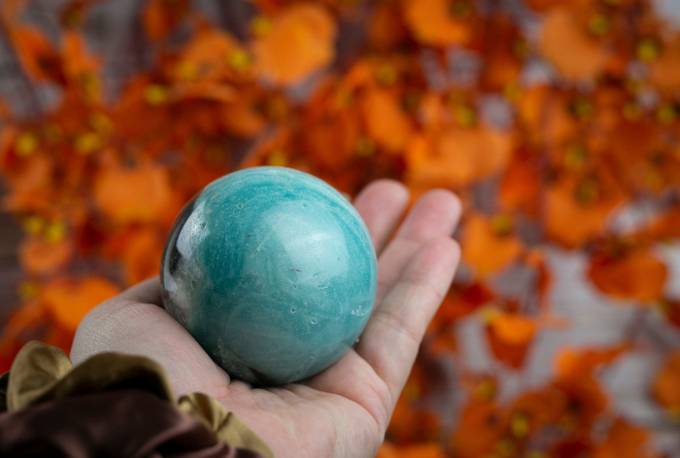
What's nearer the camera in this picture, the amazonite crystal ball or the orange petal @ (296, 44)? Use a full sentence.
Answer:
Looking at the amazonite crystal ball and the orange petal @ (296, 44), the camera sits closer to the amazonite crystal ball.
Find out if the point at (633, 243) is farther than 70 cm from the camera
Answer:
No
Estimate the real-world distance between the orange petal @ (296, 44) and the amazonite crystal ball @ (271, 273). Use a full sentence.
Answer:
A straight line from the orange petal @ (296, 44) to the amazonite crystal ball @ (271, 273) would be 14.4 cm long.
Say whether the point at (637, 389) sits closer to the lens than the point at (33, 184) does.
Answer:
No
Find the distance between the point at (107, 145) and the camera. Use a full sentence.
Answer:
From the viewpoint of this photo, the point at (107, 145) is 39.4 cm away.
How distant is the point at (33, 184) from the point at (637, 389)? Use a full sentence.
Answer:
The Euclidean distance from the point at (637, 389) to the point at (33, 184) measures 36.0 cm.
